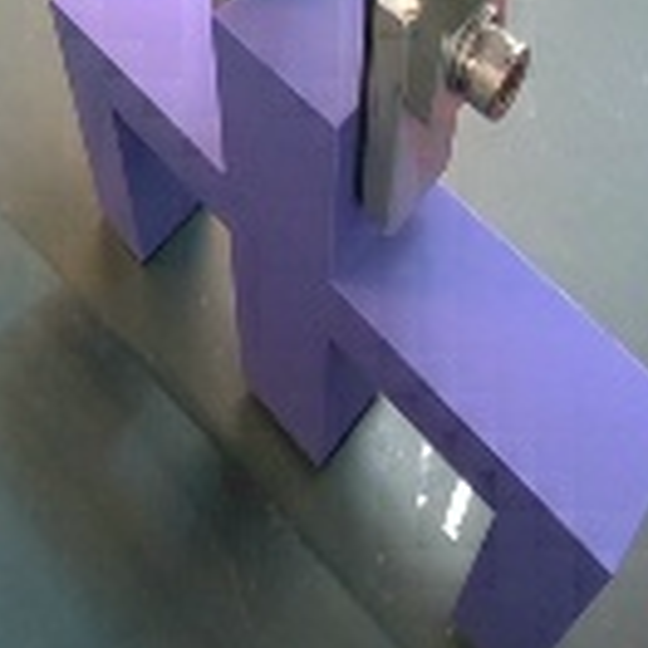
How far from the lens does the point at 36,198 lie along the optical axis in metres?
0.242

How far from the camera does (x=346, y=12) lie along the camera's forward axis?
0.459 feet

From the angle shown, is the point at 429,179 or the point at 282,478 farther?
the point at 282,478

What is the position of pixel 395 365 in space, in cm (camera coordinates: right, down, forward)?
(1.4, 0.6, 15.5)

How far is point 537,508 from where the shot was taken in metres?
0.143

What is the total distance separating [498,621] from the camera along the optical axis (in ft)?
0.607

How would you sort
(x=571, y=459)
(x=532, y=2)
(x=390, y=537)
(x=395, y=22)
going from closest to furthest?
1. (x=395, y=22)
2. (x=571, y=459)
3. (x=390, y=537)
4. (x=532, y=2)

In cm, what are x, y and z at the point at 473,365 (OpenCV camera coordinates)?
(2.9, 0.6, 15.1)

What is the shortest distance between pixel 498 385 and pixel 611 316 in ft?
0.352

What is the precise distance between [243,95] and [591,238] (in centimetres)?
14.7

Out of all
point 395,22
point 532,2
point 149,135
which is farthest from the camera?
point 532,2

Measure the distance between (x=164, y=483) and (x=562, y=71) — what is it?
178 mm

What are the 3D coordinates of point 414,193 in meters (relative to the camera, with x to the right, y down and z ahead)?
(0.017, -0.019, 0.146)

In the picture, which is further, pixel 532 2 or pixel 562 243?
pixel 532 2

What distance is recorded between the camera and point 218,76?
14.9 centimetres

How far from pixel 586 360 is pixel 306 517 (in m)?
0.087

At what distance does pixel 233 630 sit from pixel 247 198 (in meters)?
0.085

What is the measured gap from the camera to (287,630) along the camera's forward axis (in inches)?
7.82

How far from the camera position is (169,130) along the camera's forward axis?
0.587 feet

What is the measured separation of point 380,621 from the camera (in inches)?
7.93

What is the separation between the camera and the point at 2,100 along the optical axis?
0.836 feet

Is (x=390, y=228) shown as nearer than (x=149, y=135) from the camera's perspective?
Yes
